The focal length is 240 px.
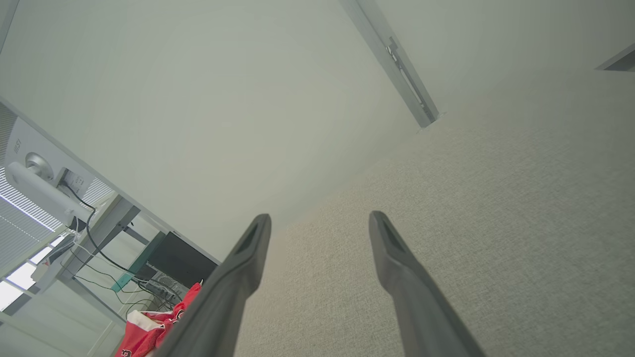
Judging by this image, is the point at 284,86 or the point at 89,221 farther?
the point at 89,221

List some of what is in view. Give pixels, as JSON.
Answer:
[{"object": "window", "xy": [13, 292]}]

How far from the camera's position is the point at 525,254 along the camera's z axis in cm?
19.7

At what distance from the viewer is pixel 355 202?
0.425 m

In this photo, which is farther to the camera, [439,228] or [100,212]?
[100,212]

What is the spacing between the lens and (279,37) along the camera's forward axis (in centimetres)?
65.4

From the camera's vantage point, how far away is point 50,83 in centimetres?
72.6

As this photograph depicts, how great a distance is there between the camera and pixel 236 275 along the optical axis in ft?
0.250

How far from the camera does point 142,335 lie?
53.4 cm

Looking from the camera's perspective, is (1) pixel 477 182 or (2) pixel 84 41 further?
(2) pixel 84 41

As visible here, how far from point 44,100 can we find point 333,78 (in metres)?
0.938

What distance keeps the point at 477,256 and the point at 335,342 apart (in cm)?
16.5

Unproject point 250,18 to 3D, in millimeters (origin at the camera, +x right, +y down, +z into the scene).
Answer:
(-176, -473, 635)

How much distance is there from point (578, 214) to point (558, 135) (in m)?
0.112

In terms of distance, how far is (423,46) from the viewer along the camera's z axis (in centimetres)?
65.3

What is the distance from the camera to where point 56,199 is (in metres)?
1.139

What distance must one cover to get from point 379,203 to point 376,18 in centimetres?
54.1

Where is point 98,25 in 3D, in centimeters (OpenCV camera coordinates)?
(-61.2, -48.3, 65.0)
